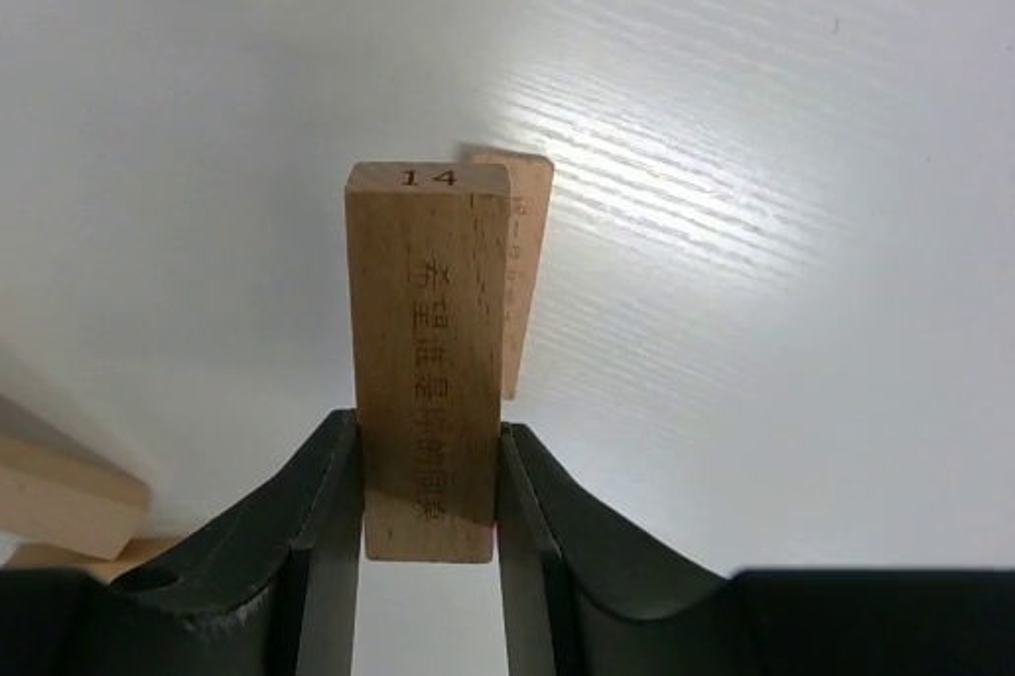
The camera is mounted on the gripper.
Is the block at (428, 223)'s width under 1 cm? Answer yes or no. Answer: No
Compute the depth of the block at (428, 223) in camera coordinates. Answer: ~114 mm
